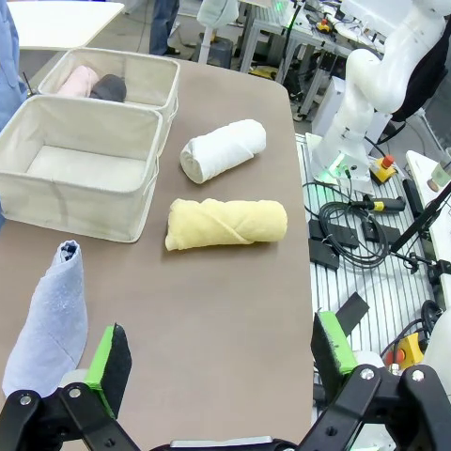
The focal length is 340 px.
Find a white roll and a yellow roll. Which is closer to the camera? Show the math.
White roll: pixel (215, 152), depth ≈ 68.1 cm
Yellow roll: pixel (210, 223), depth ≈ 57.3 cm
Compare the depths: 57.3 < 68.1
Closer: yellow roll
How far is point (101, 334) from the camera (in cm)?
50.3
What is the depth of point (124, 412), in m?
0.440
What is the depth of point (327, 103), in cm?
214.4
